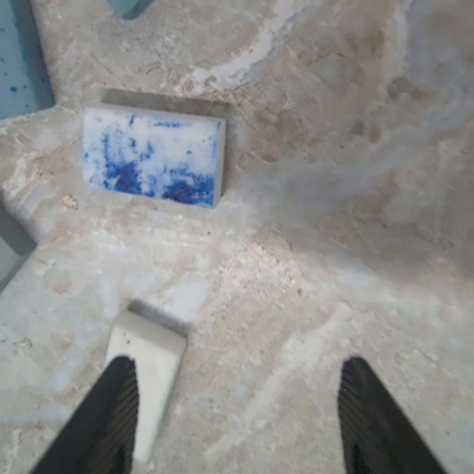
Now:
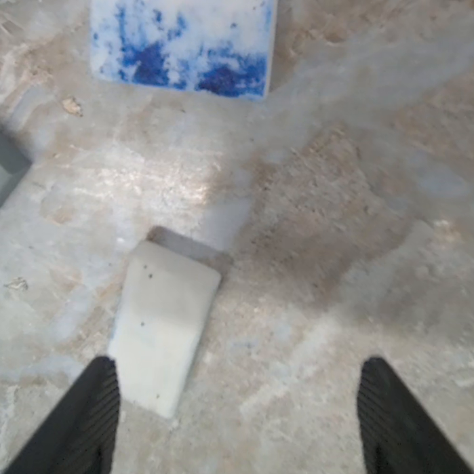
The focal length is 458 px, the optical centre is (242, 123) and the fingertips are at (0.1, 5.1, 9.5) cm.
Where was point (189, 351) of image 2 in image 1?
[161, 404]
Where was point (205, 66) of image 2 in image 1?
[168, 181]
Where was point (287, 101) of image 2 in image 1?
[235, 204]
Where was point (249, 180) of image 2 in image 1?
[208, 264]
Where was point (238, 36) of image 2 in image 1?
[192, 160]
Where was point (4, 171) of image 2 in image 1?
[14, 254]
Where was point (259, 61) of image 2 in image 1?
[208, 179]
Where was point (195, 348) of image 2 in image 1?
[166, 402]
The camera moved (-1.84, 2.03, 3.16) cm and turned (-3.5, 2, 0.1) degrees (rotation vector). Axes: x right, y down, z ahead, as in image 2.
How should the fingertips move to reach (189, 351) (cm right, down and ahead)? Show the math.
In image 1: (161, 404)
Lens distortion: small
With the camera's turn undone = (161, 404) rotated by (3.5, -2, -0.1) degrees = (148, 369)
Disparity in x = 148 - 189 = -41 px
Pixels from centre = 148 - 242 = -94 px
Depth = (focal length · move right - pixels from centre · move ahead) / disparity = (458 · (-1.84) - (-94) · 3.16) / (-41) = (-842.72 - (-297.04)) / (-41) = -545.68 / (-41) = 13.3 cm
Right of the camera ≈ -1.5 cm
Down from the camera ≈ 6.2 cm
From the fingertips = (right, down, depth) - fingertips = (-1.5, 6.2, 13.3) - (0.1, 5.1, 9.5) = (-1.6, 1.1, 3.8) cm
Would the fingertips close on that exact spot? no
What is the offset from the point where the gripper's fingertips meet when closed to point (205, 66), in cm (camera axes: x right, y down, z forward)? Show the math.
In image 1: (168, 181)
Lens distortion: small, but non-square pixels can throw off triangulation
Depth by eye ≈ 10.7 cm
Right of the camera = (x - centre x) · depth / focal length = (205 - 242) · 10.7 / 458 = -0.9 cm
Down from the camera = (y - centre y) · depth / focal length = (66 - 123) · 10.7 / 458 = -1.3 cm
From the fingertips = (right, down, depth) - fingertips = (-0.9, -1.3, 10.7) - (0.1, 5.1, 9.5) = (-1.0, -6.4, 1.2) cm
Would the fingertips close on that exact spot? no
